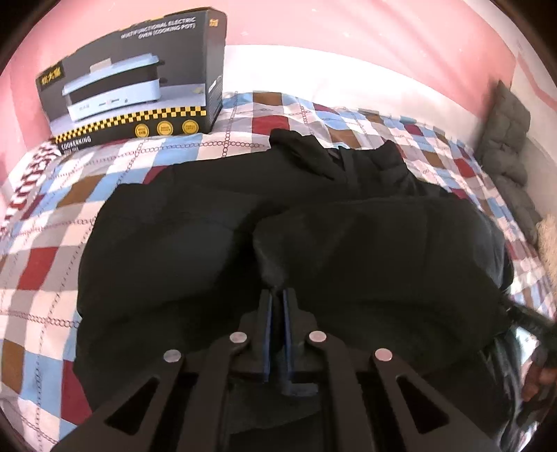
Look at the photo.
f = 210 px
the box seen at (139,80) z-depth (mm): 234
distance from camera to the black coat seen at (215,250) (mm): 136
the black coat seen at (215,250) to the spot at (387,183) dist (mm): 221
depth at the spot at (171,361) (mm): 61
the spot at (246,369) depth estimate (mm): 64
